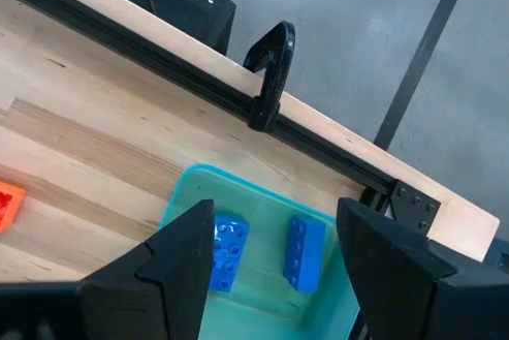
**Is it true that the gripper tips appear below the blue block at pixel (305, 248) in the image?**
no

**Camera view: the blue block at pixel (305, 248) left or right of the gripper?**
right

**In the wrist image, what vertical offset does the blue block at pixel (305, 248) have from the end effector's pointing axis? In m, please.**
down: 0.135

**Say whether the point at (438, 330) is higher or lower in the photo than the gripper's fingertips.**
lower

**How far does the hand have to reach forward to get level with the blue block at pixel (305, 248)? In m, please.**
0.166

